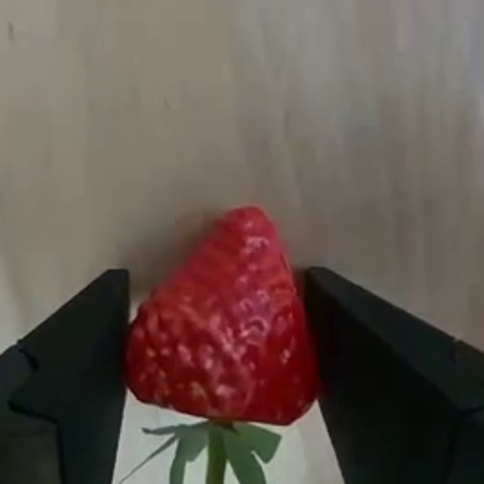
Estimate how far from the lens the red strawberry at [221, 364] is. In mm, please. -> 89 mm or so.
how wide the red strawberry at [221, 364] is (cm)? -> Maybe 2.7 cm.
